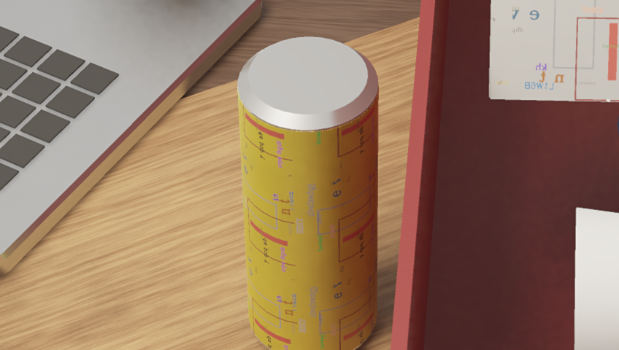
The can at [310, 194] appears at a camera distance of 33.7 in.
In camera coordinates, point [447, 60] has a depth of 41.7 in.
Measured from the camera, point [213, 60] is 41.7 in away.
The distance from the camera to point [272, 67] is 33.6 in.
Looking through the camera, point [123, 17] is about 42.2 in away.
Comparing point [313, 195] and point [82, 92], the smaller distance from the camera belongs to point [313, 195].
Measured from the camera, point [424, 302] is 35.3 in away.
